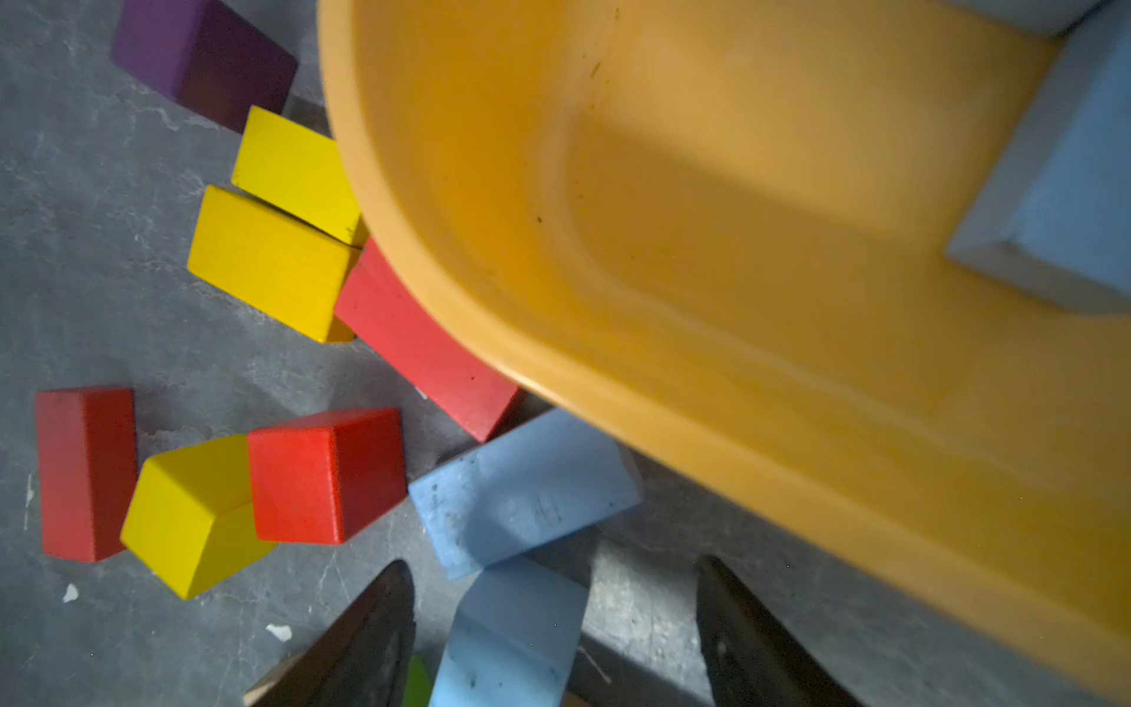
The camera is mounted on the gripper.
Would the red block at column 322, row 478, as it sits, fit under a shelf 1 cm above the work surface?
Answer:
no
